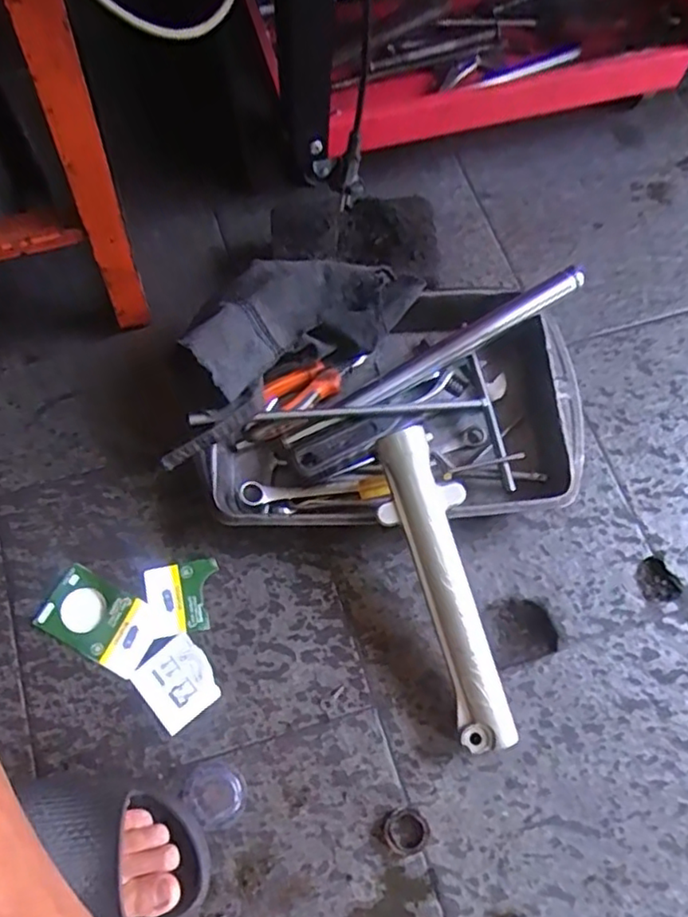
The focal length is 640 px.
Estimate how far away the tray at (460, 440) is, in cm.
63.3
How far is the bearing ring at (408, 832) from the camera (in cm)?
53.1
